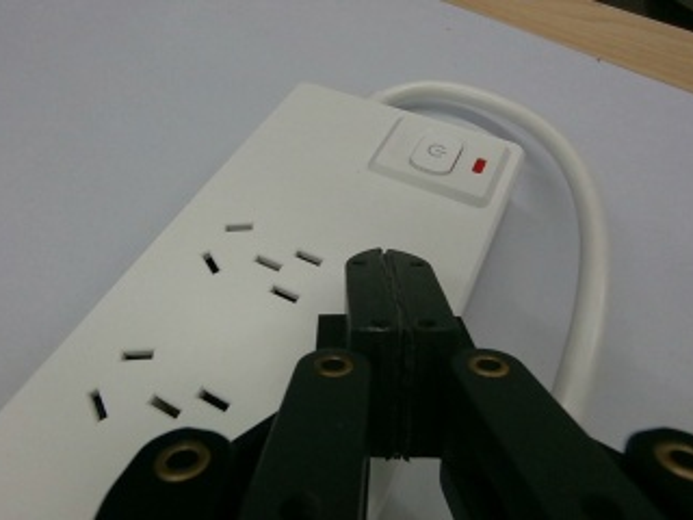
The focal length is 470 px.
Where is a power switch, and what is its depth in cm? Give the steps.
Location: (438, 148)
Edges: (419, 144), (453, 162)
Apparent size = √((453 − 419)² + (162 − 144)²) = 38 px
True size ≈ 1.2 cm
Distance = focal length × true size ÷ apparent size = 470 × 1.2 ÷ 38 = 14.8 cm
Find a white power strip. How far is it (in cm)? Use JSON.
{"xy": [356, 178], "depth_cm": 14.4}
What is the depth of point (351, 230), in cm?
13.3
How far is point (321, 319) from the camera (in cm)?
9.0
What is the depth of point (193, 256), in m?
0.13
